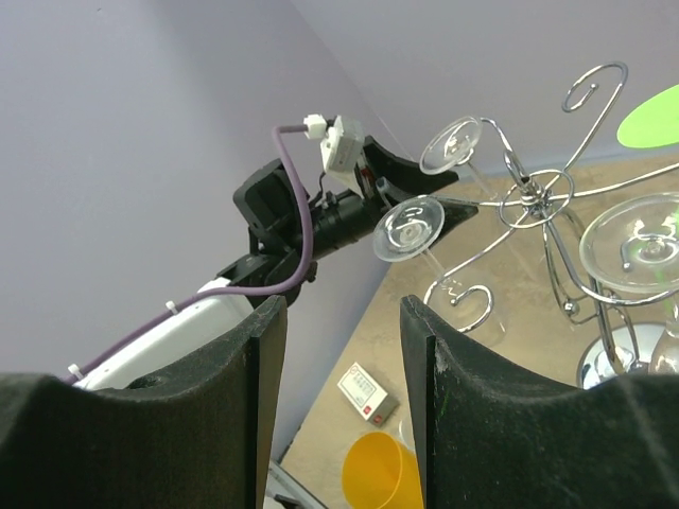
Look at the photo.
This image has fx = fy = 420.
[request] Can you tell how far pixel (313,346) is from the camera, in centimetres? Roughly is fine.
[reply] ~87 centimetres
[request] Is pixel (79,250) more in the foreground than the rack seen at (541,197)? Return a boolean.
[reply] false
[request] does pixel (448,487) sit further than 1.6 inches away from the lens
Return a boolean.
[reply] true
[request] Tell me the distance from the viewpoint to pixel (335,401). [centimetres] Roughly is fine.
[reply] ~79 centimetres
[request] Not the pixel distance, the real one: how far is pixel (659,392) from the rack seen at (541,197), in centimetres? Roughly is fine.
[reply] ~30 centimetres
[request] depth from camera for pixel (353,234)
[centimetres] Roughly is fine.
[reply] ~45 centimetres
